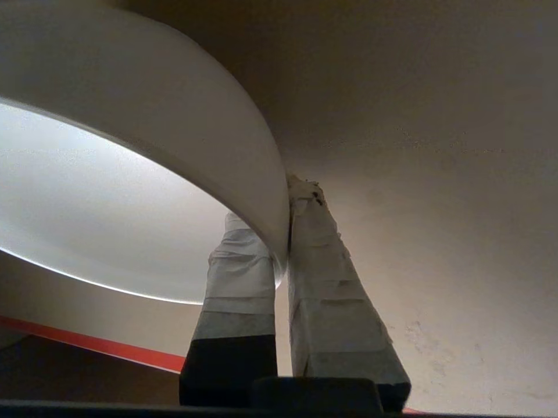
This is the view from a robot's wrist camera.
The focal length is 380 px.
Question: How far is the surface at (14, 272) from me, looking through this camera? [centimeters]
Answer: Close to 31.5 cm.

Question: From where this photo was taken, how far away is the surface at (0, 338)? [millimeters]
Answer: Maybe 529 mm.

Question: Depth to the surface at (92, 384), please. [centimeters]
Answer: The surface at (92, 384) sits about 44.4 cm away.

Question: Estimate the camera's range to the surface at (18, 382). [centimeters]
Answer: Roughly 47.2 cm from the viewpoint.

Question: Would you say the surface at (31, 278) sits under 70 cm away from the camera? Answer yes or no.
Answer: yes

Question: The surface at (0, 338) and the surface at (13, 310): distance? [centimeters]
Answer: roughly 28.4 cm

